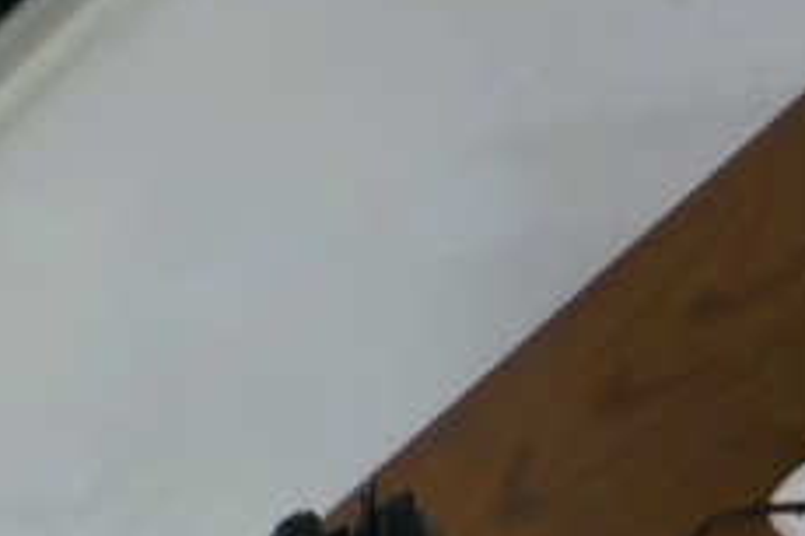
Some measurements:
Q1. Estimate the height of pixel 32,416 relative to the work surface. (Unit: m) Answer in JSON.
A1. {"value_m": 0.217}

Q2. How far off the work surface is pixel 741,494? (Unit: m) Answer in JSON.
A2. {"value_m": 0.000}

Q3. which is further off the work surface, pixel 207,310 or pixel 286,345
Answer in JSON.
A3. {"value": "pixel 207,310"}

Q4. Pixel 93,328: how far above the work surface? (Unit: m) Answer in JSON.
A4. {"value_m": 0.233}

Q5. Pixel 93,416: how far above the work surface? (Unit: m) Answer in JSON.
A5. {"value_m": 0.189}

